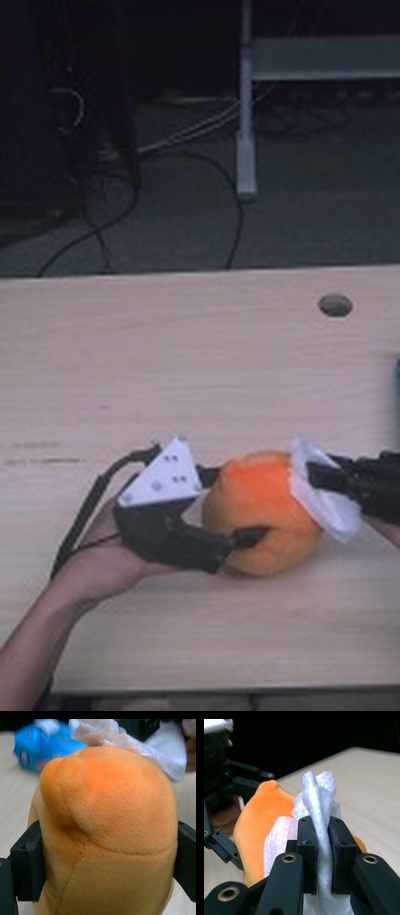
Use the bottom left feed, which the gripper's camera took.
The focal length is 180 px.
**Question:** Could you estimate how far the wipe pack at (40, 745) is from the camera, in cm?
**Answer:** 32.1 cm

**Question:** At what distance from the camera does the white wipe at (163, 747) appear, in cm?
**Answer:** 13.6 cm

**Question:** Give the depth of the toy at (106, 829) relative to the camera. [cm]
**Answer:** 6.4 cm

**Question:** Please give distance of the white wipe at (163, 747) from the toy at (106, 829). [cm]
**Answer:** 10.3 cm

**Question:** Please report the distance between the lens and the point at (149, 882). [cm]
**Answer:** 7.0 cm

